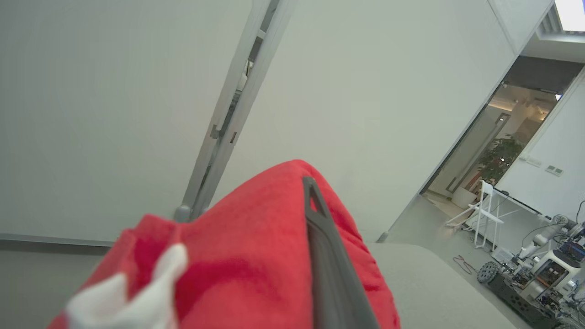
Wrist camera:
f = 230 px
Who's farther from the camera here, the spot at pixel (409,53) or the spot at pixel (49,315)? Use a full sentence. Ranking the spot at pixel (409,53) and the spot at pixel (49,315) by depth, the farther comes out as the spot at pixel (409,53).
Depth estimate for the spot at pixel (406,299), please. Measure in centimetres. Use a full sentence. From the lens, the spot at pixel (406,299) is about 53.5cm away.
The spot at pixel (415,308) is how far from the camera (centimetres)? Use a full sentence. From the look of it, the spot at pixel (415,308) is 52.0cm from the camera.
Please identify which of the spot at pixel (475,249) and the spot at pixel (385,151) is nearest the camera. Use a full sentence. Of the spot at pixel (475,249) and the spot at pixel (385,151), the camera is closer to the spot at pixel (385,151).
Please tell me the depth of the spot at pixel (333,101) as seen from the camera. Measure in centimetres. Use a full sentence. In camera coordinates, the spot at pixel (333,101) has a depth of 69.1cm.
